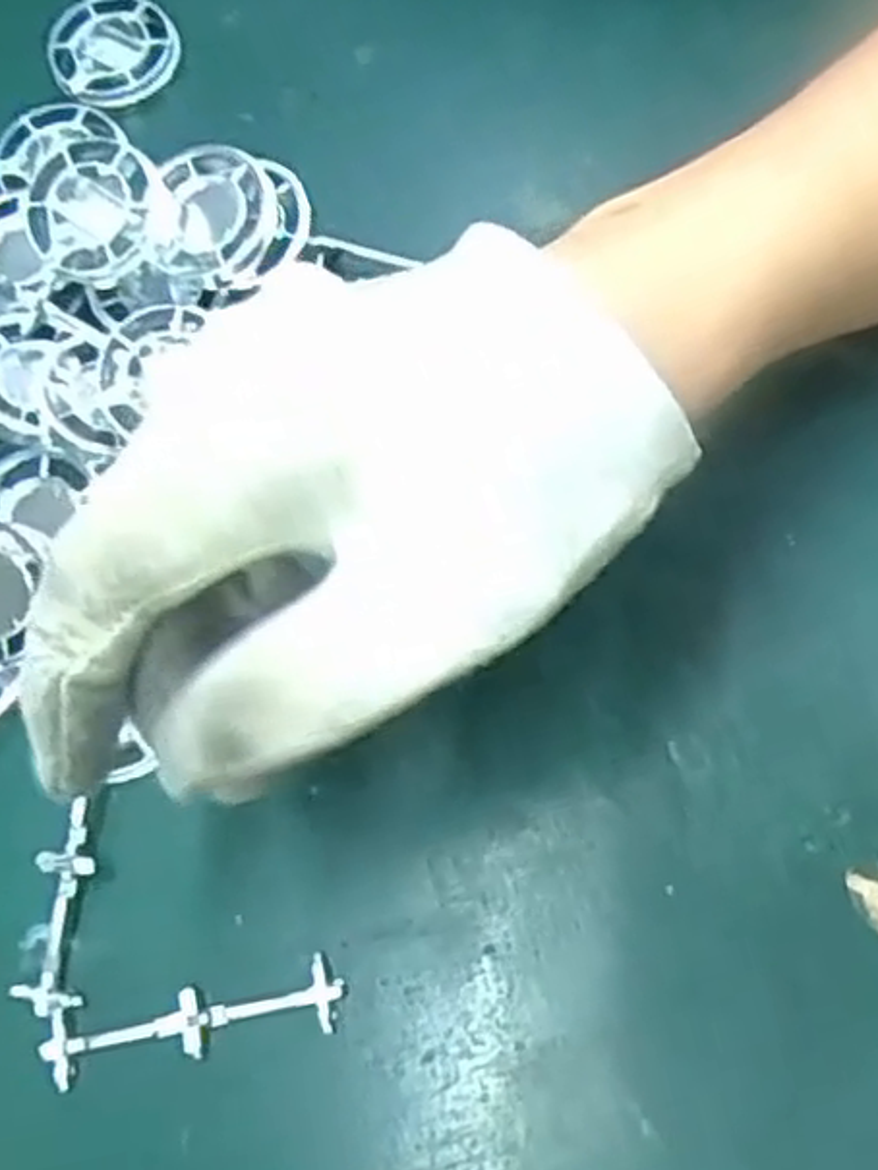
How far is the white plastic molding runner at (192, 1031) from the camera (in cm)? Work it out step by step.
Endpoints: (40, 1060), (344, 985)
Real size ~ 7.5 cm
Apparent size = sqrt((344 - 40)**2 + (1060 - 985)**2) = 313 px
Focal length ~ 1240 px
Depth = focal length * real size / apparent size = 1240 * 7.5 / 313 = 29.7 cm
